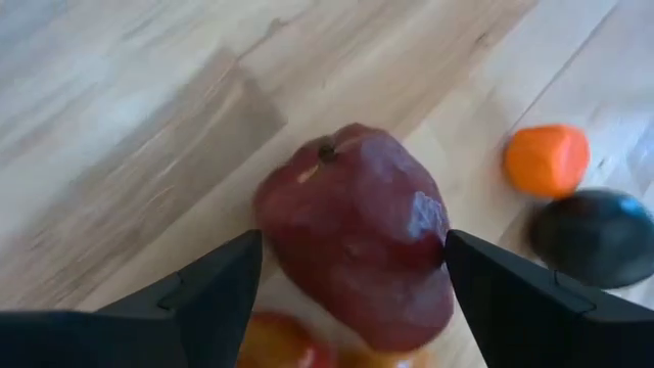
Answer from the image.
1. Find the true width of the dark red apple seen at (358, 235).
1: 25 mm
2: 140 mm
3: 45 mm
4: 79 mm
4: 79 mm
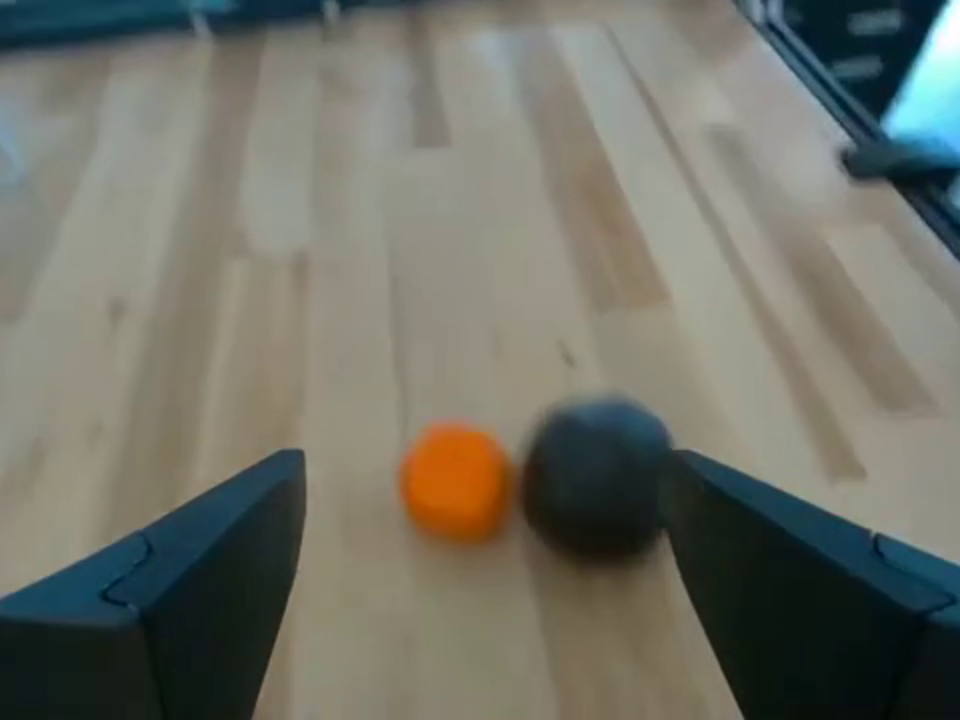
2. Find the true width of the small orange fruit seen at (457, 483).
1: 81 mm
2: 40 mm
2: 40 mm
